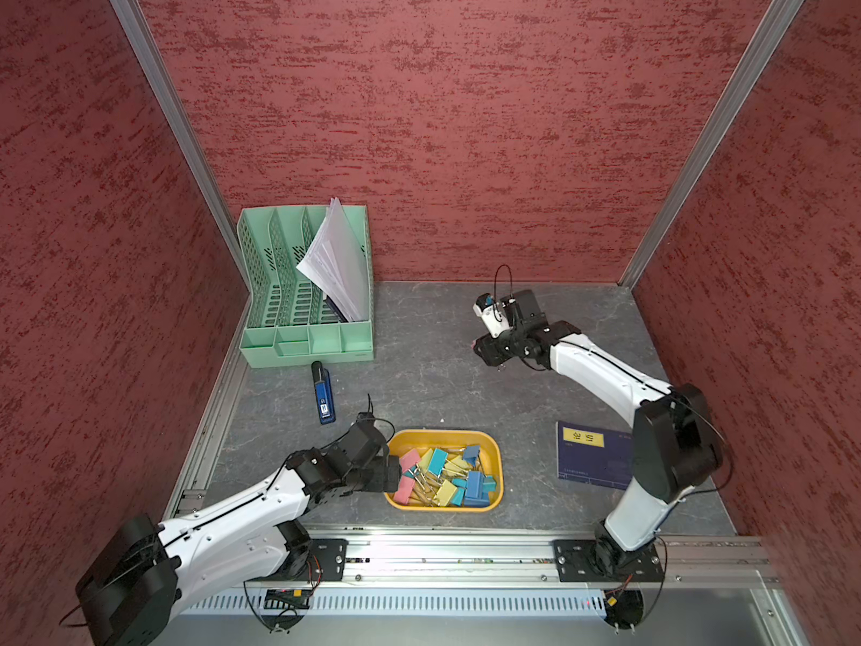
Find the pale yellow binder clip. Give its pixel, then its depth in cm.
(456, 467), 84.7 cm
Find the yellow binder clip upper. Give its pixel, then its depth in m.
(444, 494), 0.804 m
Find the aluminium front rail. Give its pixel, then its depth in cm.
(513, 560), 76.9 cm
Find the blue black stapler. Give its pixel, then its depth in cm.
(322, 380), 97.8 cm
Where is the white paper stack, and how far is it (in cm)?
(336, 260), 95.6 cm
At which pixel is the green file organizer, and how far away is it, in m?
(286, 307), 1.111 m
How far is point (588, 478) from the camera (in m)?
0.86
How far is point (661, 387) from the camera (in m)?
0.51
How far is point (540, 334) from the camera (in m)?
0.67
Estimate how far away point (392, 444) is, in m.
0.84
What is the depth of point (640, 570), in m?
0.75
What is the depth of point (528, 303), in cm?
72.0
